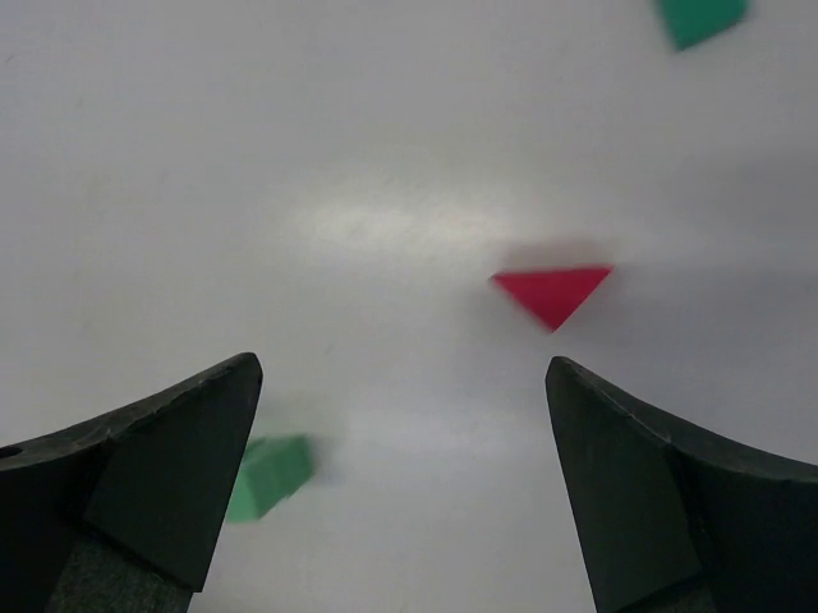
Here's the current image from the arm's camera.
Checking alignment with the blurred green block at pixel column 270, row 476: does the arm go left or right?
For the blurred green block at pixel column 270, row 476, it's left.
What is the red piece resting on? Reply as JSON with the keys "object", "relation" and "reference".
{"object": "red triangular piece", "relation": "on", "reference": "pale grey surface"}
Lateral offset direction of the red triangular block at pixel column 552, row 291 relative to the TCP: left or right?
Right!
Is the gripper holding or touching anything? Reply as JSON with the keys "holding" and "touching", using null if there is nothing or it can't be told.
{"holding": null, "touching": null}
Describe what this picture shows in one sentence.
A blurry view past two dark gripper fingers shows a red triangular piece and two green blocks on a plain, pale grey surface.
